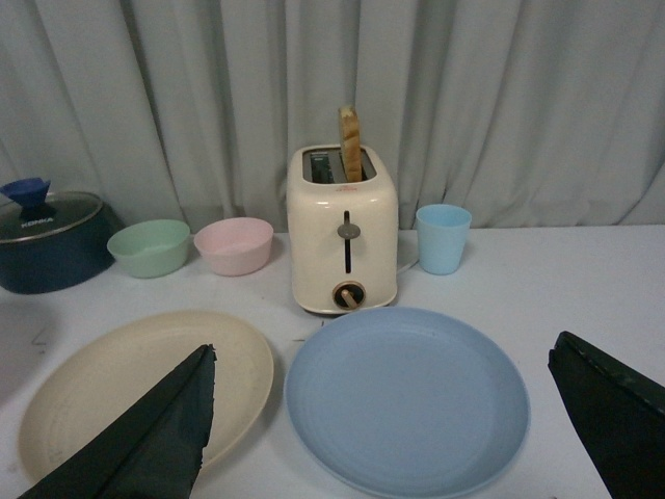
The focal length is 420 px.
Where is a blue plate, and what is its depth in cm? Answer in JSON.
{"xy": [407, 402], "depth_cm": 39.7}
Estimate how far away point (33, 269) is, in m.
0.56
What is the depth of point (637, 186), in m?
0.66
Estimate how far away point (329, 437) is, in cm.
36.6
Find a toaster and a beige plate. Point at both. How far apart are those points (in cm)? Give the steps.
Toaster: at (343, 222), depth ≈ 45.3 cm
Beige plate: at (111, 373), depth ≈ 43.0 cm
Difference in the image plane ≈ 29.1 cm
Depth difference = 45.3 - 43.0 = 2.3 cm
Distance = √(difference in the image plane² + depth difference²) = √(29.1² + 2.3²) = 29.2 cm
